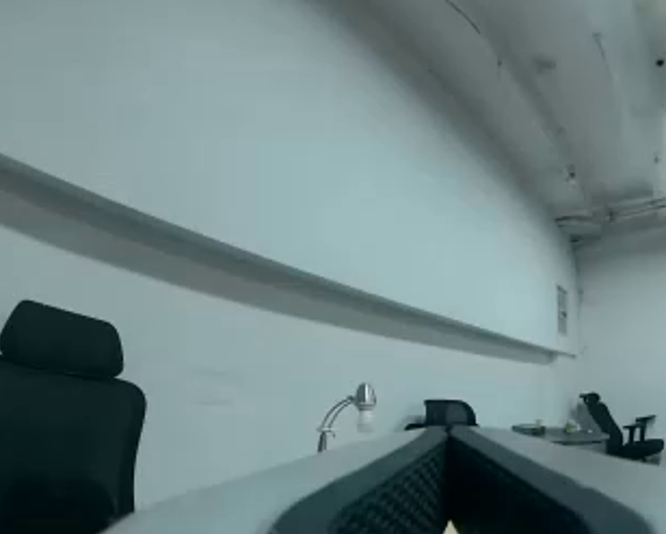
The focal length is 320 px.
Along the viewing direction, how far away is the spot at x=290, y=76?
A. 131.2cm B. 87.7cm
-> A
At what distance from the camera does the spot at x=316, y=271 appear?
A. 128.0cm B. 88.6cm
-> A
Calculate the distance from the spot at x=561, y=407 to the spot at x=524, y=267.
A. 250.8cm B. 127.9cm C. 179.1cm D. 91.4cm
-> C
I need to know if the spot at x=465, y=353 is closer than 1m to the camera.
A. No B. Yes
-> A
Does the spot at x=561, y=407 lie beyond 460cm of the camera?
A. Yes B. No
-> B
